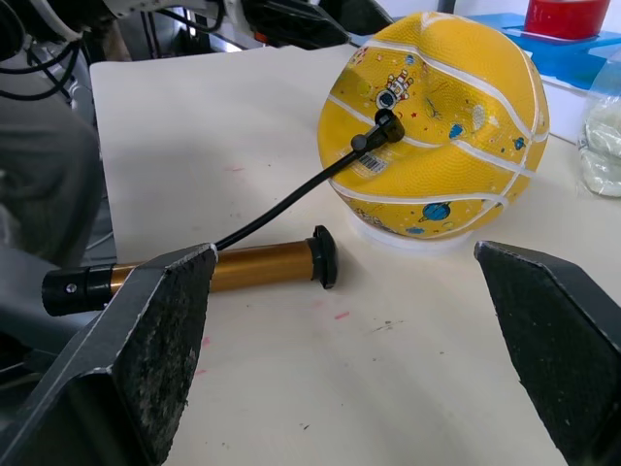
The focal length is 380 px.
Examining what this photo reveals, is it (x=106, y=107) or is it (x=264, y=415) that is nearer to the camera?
(x=264, y=415)

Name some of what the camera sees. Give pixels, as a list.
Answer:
- needle (388, 125)
- small white ring (412, 240)

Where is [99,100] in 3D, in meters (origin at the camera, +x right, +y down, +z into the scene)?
(-0.386, -0.234, 0.684)

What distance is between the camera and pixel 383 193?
0.25 m

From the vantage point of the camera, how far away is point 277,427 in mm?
200

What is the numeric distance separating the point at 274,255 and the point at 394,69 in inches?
6.48

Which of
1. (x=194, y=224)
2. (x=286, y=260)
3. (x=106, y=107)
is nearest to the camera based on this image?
(x=286, y=260)

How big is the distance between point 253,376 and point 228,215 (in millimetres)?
166

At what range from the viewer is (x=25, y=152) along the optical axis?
788 millimetres

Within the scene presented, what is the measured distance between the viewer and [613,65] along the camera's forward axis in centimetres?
39.5

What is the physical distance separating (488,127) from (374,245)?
130 millimetres

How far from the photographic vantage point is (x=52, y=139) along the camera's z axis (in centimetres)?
81.2

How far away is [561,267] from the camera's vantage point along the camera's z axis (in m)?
0.07

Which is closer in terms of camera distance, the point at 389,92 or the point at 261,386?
the point at 261,386

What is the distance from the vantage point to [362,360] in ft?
0.76

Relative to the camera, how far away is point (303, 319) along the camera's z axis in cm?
25.7

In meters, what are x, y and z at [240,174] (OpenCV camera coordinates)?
(-0.076, -0.058, 0.407)
